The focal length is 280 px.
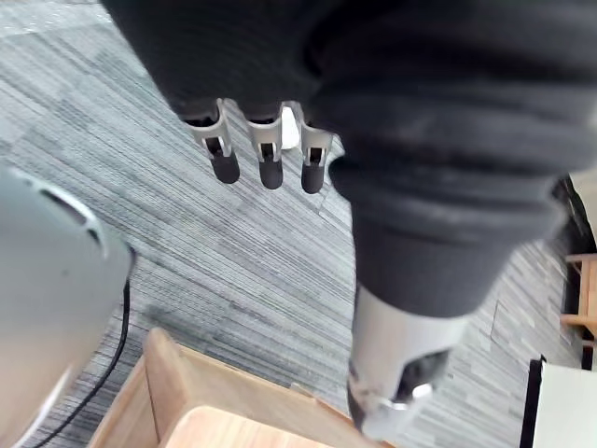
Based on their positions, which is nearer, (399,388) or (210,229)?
(399,388)

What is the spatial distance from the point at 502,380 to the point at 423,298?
1397 millimetres

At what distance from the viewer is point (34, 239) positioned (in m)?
0.192

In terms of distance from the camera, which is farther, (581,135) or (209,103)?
(209,103)

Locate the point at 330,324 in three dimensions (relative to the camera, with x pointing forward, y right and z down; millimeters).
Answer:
(719, 65, 231)

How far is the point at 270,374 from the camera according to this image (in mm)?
620

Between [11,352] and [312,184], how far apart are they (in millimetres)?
200

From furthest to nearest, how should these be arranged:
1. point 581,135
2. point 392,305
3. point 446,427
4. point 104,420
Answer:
1. point 446,427
2. point 104,420
3. point 392,305
4. point 581,135

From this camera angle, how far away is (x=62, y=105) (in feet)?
1.581

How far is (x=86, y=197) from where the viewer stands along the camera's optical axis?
0.484 m

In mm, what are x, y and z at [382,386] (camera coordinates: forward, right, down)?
(87, 24, 47)

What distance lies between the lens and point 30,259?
182 millimetres

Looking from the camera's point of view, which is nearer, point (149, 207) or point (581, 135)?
point (581, 135)

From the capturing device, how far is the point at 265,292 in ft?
2.085

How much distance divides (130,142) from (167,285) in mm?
276

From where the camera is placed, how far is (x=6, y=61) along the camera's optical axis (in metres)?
0.448

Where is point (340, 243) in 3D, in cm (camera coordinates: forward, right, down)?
(76.4, 9.7, 2.6)

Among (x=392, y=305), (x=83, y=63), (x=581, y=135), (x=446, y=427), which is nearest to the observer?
(x=581, y=135)

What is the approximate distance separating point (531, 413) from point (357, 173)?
5.417ft

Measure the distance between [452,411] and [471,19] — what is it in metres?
1.182

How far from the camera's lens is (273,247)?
0.660 metres

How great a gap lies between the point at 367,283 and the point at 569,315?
1.996m

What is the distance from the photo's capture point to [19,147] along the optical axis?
1.464 feet
